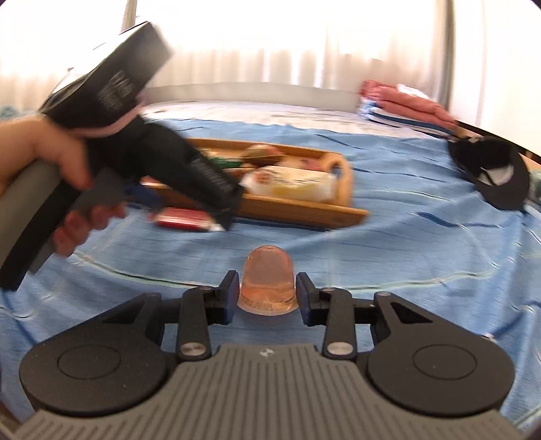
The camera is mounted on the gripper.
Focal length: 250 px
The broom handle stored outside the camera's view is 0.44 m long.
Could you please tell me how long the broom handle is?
0.44 m
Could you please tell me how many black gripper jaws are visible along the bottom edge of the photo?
There are two black gripper jaws.
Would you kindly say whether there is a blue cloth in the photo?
Yes, there is.
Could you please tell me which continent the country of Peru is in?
South America
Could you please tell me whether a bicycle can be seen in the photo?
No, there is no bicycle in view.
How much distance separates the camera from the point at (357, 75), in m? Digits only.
1.433
